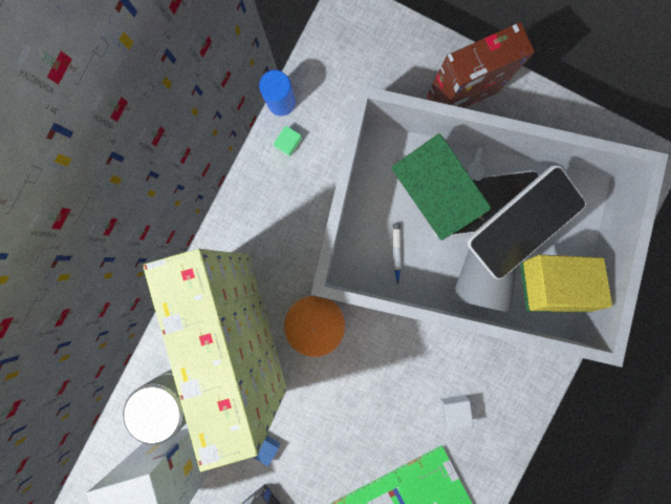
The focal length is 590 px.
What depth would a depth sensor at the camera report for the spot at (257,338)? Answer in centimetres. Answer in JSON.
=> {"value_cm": 70.4}
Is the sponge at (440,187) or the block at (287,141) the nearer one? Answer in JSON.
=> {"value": "sponge"}
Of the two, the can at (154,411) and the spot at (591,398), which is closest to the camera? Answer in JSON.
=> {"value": "can at (154,411)"}
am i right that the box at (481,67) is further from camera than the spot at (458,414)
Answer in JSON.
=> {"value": false}
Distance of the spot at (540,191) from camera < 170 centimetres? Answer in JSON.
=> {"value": true}
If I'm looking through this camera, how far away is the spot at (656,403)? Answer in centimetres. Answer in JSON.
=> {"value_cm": 165.9}
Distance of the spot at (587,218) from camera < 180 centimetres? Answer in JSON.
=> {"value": true}
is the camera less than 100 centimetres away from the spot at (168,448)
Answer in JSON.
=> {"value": true}
